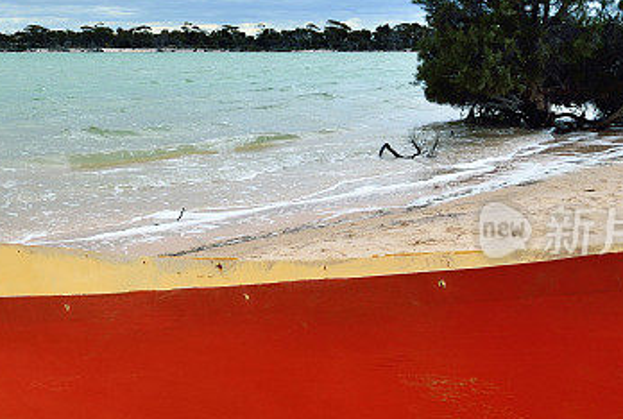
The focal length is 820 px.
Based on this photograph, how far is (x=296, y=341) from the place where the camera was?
2.19 metres

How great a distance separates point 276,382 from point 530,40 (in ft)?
50.0

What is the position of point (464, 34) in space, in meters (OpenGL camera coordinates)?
(2.85, 3.35, -16.69)

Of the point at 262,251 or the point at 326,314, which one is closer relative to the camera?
the point at 326,314

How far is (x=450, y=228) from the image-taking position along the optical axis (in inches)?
303

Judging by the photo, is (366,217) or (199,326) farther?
(366,217)

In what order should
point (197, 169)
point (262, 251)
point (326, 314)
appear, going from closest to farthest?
point (326, 314) < point (262, 251) < point (197, 169)

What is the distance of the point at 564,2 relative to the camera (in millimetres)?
16172

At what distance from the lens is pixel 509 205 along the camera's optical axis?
358 inches

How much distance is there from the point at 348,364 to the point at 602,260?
0.64 meters

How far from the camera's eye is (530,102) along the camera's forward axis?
58.5 feet

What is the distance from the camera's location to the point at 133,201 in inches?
397

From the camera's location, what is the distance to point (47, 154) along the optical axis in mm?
14530

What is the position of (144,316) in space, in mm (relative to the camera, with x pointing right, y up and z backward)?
(-485, -310, -2326)

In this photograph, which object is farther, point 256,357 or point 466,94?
point 466,94

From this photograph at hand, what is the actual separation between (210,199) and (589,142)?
790cm

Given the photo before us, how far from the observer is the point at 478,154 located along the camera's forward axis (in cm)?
1447

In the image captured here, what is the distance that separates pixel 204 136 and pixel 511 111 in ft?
21.2

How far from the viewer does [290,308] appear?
2179mm

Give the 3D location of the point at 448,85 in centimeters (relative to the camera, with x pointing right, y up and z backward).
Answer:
(270, 253, -1762)

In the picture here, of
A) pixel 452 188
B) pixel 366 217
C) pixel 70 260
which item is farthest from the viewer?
pixel 452 188

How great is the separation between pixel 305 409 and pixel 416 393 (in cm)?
31

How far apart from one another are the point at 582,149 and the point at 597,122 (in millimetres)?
3376
